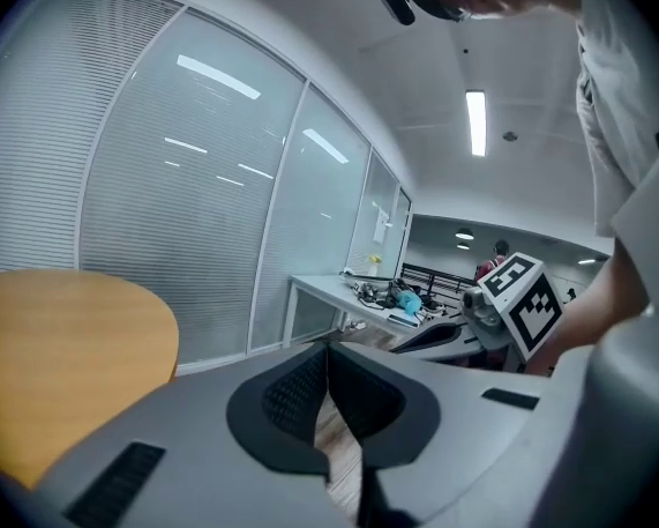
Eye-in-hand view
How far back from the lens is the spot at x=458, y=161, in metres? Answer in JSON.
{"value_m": 2.870}
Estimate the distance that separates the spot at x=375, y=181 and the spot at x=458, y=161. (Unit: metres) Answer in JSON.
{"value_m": 2.499}
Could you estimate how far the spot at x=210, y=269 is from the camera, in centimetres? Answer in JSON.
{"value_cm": 95.3}
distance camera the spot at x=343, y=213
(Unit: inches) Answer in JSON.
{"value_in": 69.5}
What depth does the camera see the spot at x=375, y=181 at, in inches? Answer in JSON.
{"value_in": 83.4}
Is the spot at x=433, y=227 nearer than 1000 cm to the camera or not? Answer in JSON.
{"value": true}
